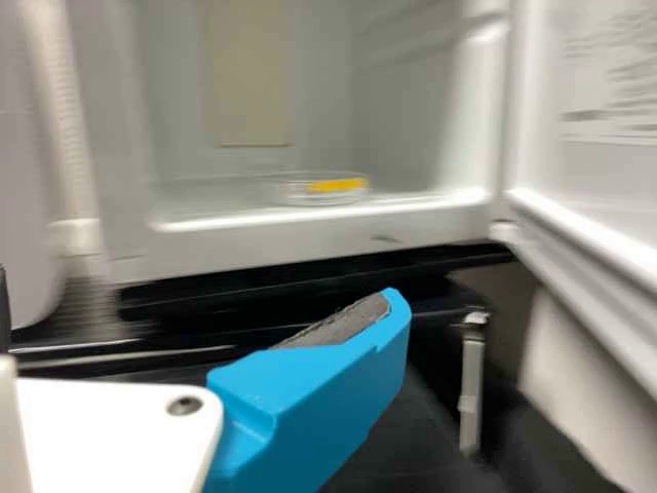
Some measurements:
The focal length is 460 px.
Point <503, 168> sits 387 mm from the camera.
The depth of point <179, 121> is 540 mm.
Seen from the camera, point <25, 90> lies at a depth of 283 mm.
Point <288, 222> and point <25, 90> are 182 mm apart.
